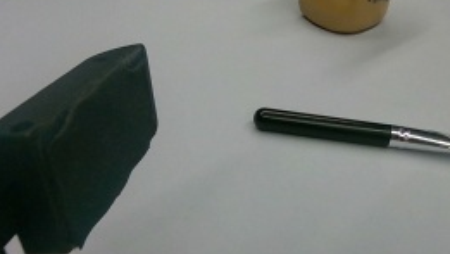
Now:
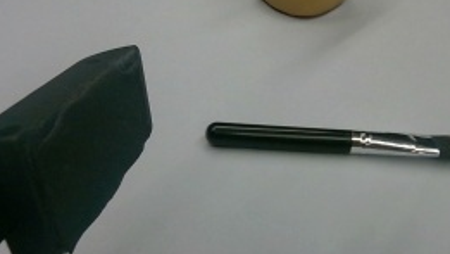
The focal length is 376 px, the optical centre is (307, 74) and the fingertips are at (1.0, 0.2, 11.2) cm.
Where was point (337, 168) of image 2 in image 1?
[375, 160]
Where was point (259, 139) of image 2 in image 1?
[303, 125]
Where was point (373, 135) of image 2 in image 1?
[411, 131]
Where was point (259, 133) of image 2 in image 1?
[303, 120]
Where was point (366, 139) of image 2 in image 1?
[404, 133]
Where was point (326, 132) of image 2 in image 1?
[367, 124]
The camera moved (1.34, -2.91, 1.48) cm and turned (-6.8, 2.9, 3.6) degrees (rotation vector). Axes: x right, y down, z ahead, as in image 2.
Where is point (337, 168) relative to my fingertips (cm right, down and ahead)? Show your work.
Same point in image 1: (375, 160)
Lens distortion: small
Without the rotation = (375, 160) rotated by (6.8, -2.9, -3.6) degrees = (358, 110)
Shift in y = 110 - 168 = -58 px
Pixels from centre = 110 - 74 = 36 px
Depth = (focal length × move down - pixels from centre × move ahead) / shift = (376 × (-2.91) - 36 × 1.48) / (-58) = (-1094.16 - 53.28) / (-58) = -1147.44 / (-58) = 19.8 cm
Right of the camera = (x - centre x) × depth / focal length = (337 - 307) × 19.8 / 376 = 1.6 cm
Down from the camera = (y - centre y) × depth / focal length = (168 - 74) × 19.8 / 376 = 5.0 cm
From the fingertips = (right, down, depth) - fingertips = (1.6, 5.0, 19.8) - (1.0, 0.2, 11.2) = (0.6, 4.8, 8.6) cm
Would closing now pinch that exact spot? no
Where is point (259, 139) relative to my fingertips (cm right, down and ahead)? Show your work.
Same point in image 1: (303, 125)
Lens distortion: small
Without the rotation = (303, 125) rotated by (6.8, -2.9, -3.6) degrees = (286, 81)
Shift in y = 81 - 139 = -58 px
Pixels from centre = 81 - 74 = 7 px
Depth = (focal length × move down - pixels from centre × move ahead) / shift = (376 × (-2.91) - 7 × 1.48) / (-58) = (-1094.16 - 10.36) / (-58) = -1104.52 / (-58) = 19.0 cm
Right of the camera = (x - centre x) × depth / focal length = (259 - 307) × 19.0 / 376 = -2.4 cm
Down from the camera = (y - centre y) × depth / focal length = (139 - 74) × 19.0 / 376 = 3.3 cm
From the fingertips = (right, down, depth) - fingertips = (-2.4, 3.3, 19.0) - (1.0, 0.2, 11.2) = (-3.4, 3.1, 7.8) cm
Would closing now pinch that exact spot? no
